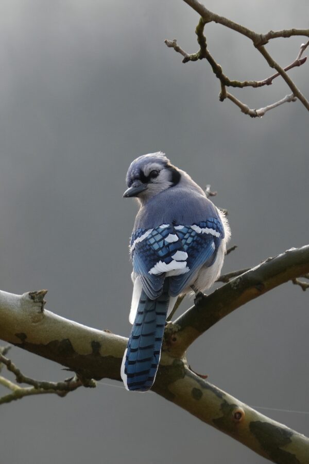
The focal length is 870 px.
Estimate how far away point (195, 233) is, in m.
0.925
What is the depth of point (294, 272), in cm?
77.2
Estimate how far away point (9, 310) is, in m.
0.789
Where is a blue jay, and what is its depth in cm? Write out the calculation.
Pixel: (166, 257)
Endpoints: (143, 391), (181, 170)
Size in the image = √((181 - 143)² + (391 - 170)²) = 224 px
Actual size ≈ 23.5 cm
Depth = focal length × actual size / size in the image = 870 × 23.5 / 224 = 91.3 cm
